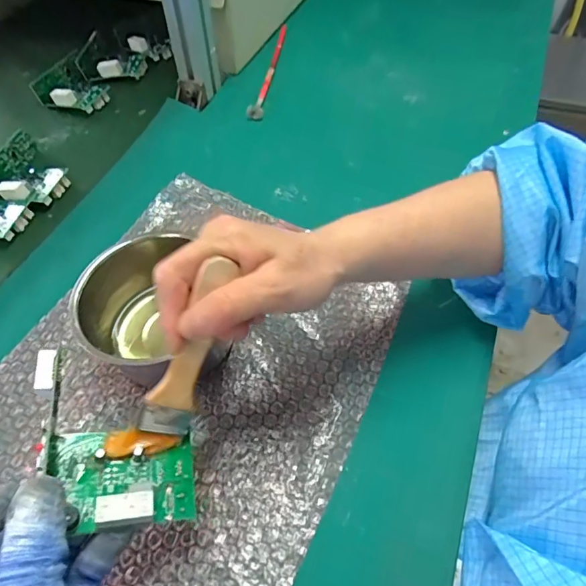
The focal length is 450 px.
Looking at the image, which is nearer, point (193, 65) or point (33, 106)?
point (193, 65)

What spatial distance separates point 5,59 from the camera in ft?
2.361

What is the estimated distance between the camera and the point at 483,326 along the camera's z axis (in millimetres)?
369

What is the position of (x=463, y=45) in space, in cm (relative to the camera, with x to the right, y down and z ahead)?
(32.9, -47.7, 85.8)

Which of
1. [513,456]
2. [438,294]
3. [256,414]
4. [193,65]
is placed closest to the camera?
[513,456]

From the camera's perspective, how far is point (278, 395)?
0.358 meters

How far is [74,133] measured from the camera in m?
0.589

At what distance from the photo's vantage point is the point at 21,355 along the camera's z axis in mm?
390

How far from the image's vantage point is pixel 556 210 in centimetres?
29.8

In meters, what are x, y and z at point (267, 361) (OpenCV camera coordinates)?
(-0.022, 0.058, 0.377)

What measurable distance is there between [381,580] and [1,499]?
229 mm

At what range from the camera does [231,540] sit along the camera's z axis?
30.2 centimetres

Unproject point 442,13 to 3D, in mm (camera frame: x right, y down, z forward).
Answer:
(269, -503, 800)

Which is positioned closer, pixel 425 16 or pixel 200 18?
pixel 200 18

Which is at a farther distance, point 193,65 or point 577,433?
point 193,65

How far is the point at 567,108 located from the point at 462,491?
3.895 feet

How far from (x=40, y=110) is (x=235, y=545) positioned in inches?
24.56

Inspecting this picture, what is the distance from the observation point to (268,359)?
37.8 centimetres

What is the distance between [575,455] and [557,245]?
145 mm

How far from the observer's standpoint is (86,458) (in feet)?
0.849

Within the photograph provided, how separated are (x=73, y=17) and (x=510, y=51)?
77.6 centimetres

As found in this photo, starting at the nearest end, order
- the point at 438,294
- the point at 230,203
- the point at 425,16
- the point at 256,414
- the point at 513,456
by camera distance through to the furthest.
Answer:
the point at 513,456 < the point at 256,414 < the point at 438,294 < the point at 230,203 < the point at 425,16

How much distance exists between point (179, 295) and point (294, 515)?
0.180m
